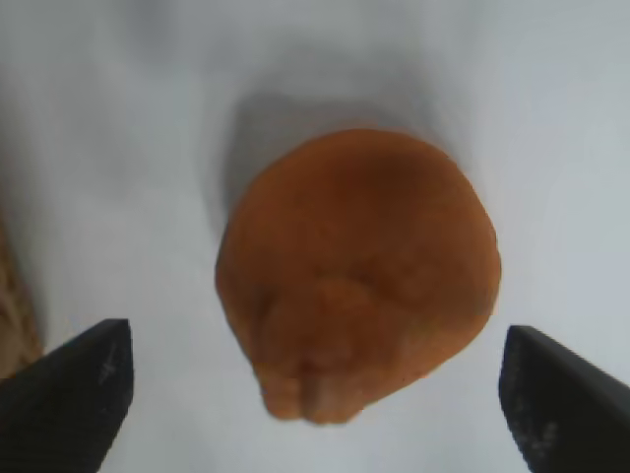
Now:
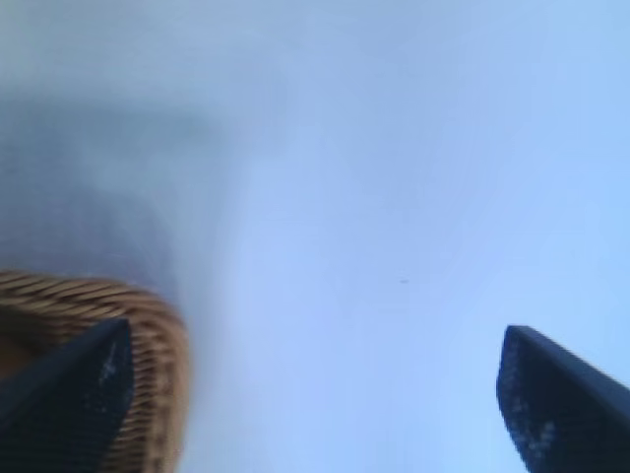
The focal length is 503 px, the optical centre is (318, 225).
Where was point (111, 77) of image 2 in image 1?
out of view
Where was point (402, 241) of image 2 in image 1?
out of view
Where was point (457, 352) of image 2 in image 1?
[477, 71]
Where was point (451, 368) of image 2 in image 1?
[467, 104]
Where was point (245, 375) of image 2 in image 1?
[124, 171]
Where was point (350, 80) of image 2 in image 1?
out of view
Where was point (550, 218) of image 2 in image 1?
out of view
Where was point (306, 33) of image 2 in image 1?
out of view
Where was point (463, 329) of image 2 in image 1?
[487, 23]
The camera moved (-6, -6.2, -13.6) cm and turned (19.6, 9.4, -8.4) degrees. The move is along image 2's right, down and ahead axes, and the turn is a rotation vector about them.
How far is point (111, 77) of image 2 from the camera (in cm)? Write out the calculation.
Same point in image 1: out of view, so can't triangulate
Depth by eye: about 30.0 cm
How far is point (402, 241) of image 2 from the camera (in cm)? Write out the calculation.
Same point in image 1: out of view, so can't triangulate
Depth by eye: about 31.0 cm
